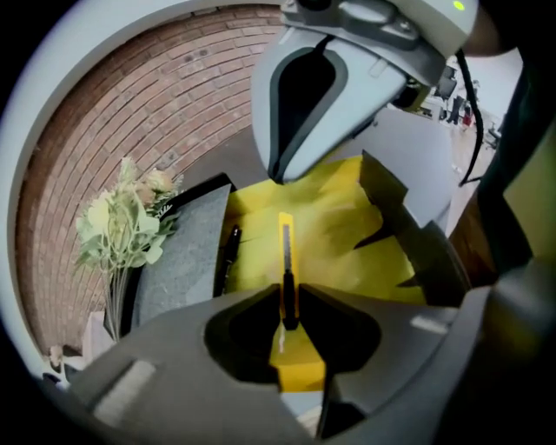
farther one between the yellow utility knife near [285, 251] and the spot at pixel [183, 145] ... the spot at pixel [183, 145]
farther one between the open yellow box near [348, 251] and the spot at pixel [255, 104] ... the open yellow box near [348, 251]
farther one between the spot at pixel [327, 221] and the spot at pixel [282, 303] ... the spot at pixel [327, 221]
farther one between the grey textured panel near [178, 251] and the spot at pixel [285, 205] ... the spot at pixel [285, 205]
